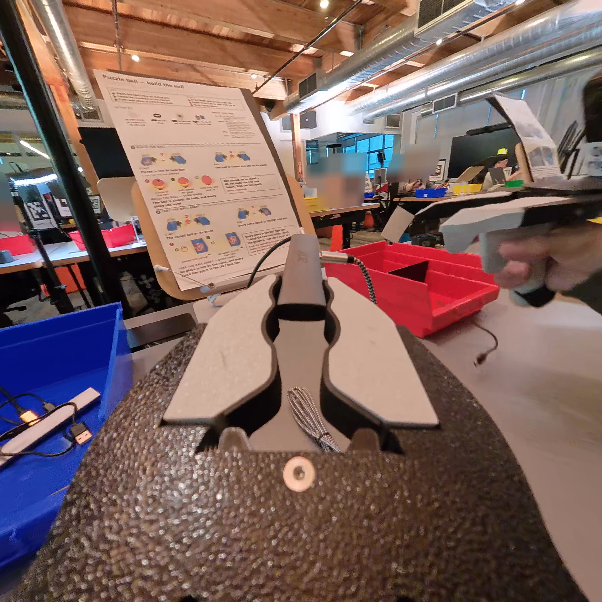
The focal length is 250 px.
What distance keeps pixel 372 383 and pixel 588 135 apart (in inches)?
12.62

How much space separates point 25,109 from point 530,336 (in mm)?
7797

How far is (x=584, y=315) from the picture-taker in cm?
46.0

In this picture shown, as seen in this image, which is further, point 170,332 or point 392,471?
point 170,332

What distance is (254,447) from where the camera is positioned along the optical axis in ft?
0.887

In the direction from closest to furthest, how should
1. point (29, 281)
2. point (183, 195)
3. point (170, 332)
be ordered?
1. point (183, 195)
2. point (170, 332)
3. point (29, 281)

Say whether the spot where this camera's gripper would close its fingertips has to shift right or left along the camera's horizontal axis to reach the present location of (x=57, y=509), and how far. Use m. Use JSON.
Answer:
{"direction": "left", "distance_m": 0.177}

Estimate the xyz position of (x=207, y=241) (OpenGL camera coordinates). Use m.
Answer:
(-0.173, 0.109, -0.466)

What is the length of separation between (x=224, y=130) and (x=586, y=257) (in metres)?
0.612

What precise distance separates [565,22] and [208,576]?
21.846 ft

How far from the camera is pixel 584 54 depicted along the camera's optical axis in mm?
4614

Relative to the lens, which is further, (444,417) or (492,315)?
(492,315)

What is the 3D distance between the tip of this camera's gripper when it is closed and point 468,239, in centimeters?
22.9

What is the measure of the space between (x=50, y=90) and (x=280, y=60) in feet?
13.437

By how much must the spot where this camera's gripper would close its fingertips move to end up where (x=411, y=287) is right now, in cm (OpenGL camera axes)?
(17.8, 1.0, -26.3)

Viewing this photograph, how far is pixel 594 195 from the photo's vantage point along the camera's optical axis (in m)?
0.194

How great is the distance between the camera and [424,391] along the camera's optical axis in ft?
0.227

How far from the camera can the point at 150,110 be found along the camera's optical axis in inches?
18.85

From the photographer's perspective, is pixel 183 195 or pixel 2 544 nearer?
pixel 2 544

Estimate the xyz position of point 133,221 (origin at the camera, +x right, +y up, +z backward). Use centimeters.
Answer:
(-99.5, 47.3, -150.3)

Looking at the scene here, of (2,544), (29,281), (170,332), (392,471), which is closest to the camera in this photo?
(392,471)

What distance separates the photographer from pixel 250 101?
59.6 centimetres

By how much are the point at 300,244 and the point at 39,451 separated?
1.238 feet

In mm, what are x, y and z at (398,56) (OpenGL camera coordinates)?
(1403, 3526, -3639)

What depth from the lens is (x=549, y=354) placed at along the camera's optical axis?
0.370 m

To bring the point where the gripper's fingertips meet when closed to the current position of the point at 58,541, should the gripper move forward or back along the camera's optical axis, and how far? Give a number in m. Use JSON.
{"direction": "back", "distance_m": 0.099}

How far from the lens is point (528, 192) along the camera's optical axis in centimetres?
23.6
